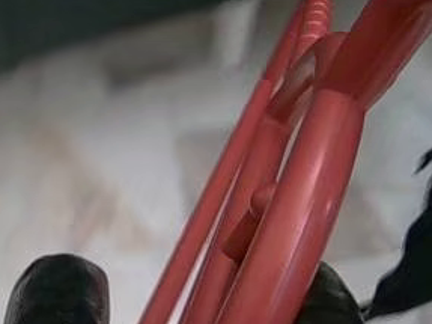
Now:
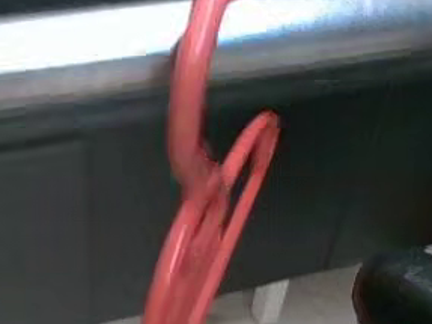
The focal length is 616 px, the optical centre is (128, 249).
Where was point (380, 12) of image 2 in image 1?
out of view
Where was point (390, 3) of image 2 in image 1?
out of view
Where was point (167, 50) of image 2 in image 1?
out of view
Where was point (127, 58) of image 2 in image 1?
out of view
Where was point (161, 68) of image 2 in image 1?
out of view
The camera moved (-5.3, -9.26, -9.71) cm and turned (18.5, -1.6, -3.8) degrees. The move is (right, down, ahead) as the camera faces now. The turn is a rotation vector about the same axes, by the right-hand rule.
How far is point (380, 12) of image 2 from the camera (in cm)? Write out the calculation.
Match in image 1: out of view, so can't triangulate
Depth by eye ~ 16.6 cm
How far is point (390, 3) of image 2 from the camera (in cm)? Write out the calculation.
Match in image 1: out of view, so can't triangulate
Depth by eye ~ 16.7 cm
